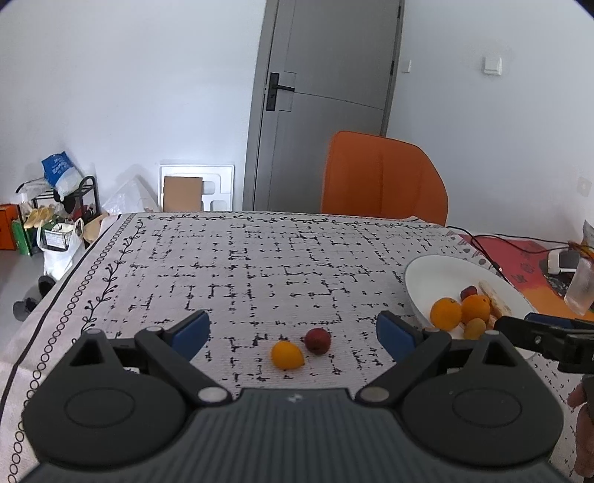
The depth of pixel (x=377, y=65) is 55.7 inches.
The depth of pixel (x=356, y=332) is 10.4 inches.
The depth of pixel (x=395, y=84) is 58.1 inches.
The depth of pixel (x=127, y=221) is 15.9 inches.
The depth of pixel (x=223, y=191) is 63.9 inches.
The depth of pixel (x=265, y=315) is 10.3 inches.
